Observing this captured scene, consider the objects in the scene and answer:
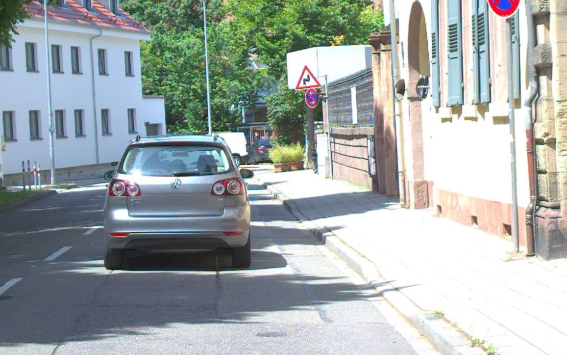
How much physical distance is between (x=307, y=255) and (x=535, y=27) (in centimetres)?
575

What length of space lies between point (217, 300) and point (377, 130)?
80.3 ft

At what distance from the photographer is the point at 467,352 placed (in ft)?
38.0

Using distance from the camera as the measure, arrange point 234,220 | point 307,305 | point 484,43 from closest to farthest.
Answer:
1. point 307,305
2. point 234,220
3. point 484,43

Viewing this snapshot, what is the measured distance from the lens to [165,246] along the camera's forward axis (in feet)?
61.8

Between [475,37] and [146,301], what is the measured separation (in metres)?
9.14

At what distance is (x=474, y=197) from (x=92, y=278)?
740cm

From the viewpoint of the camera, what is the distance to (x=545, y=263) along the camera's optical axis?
17.9 meters

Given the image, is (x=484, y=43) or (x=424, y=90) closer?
(x=484, y=43)

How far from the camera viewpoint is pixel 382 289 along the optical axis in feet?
57.9

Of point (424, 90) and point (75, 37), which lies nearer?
point (424, 90)

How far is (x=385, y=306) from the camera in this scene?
16.0 metres

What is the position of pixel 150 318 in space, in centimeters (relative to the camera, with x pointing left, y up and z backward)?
(117, -123, -1470)

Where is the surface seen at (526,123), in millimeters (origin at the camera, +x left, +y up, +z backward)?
(-2911, 640, -20154)

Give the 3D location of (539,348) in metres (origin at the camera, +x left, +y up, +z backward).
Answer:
(-1.74, -1.15, -11.46)

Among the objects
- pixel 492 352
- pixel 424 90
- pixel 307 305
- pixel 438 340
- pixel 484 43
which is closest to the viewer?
pixel 492 352

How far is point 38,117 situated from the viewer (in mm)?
69677

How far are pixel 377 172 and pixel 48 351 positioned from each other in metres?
30.0

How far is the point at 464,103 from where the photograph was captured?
24611mm

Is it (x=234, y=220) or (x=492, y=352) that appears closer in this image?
(x=492, y=352)

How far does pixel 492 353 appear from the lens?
11.3m

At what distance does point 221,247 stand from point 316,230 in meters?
10.7

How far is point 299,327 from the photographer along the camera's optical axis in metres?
14.1
